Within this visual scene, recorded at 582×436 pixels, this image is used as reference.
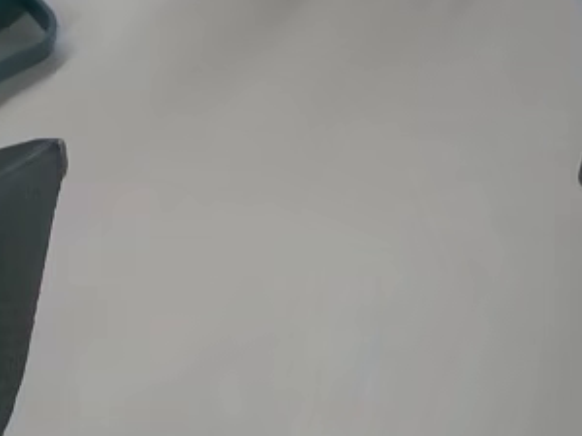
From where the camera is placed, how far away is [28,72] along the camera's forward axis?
13.47 inches

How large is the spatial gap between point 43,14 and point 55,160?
0.829ft

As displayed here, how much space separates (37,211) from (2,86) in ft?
0.90

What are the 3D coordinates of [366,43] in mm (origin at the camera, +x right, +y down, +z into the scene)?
(33, -76, 329)

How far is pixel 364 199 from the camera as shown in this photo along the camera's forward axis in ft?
0.91

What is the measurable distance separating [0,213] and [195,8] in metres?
0.30

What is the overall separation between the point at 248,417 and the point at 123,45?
19.0 centimetres

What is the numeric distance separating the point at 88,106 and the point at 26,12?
5.2 cm

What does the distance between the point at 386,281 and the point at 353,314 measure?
0.02 meters

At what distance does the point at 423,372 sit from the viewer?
0.771ft

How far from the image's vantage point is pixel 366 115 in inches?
11.89

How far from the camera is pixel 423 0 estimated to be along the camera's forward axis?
0.34 metres

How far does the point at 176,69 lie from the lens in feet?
1.09

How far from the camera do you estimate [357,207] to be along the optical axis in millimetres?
275

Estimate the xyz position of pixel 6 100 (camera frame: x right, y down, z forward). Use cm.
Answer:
(-12.6, -5.2, 33.3)

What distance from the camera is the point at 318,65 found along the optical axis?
32.4 centimetres

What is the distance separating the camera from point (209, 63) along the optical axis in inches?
13.10

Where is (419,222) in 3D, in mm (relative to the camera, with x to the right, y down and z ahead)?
(44, 1, 268)
